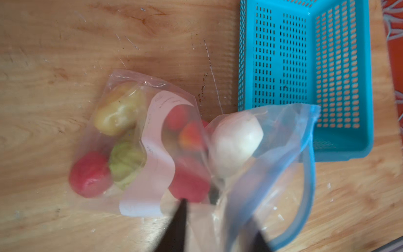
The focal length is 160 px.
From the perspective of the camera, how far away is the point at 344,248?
407mm

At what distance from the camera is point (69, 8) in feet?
0.910

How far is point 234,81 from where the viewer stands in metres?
0.342

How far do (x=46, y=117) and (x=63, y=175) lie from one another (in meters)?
0.090

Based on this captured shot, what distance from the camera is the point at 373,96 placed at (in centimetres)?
43.3

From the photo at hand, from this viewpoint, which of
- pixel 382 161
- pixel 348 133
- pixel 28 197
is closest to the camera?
pixel 28 197

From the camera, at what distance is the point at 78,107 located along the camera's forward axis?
284 millimetres

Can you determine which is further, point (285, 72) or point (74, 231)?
point (285, 72)

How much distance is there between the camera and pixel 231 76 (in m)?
0.340

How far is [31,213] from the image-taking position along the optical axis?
27.5 cm

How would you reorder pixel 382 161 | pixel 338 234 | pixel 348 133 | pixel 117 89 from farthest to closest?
pixel 382 161
pixel 338 234
pixel 348 133
pixel 117 89

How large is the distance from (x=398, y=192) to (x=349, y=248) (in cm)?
22.1

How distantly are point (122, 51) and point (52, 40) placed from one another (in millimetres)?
104

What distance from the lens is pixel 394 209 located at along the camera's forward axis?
17.55 inches

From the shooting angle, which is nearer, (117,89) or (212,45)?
(117,89)

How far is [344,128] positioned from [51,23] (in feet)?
1.859

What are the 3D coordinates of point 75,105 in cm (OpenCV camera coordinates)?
(-20.8, -3.3, 28.3)

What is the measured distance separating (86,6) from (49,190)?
28.8 cm

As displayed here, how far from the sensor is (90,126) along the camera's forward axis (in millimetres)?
288

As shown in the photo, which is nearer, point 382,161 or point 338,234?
point 338,234

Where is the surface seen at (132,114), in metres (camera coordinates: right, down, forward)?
(-0.101, -0.017, 0.250)

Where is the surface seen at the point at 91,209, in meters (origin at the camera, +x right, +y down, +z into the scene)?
(-0.179, 0.126, 0.292)

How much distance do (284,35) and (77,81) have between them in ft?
1.413
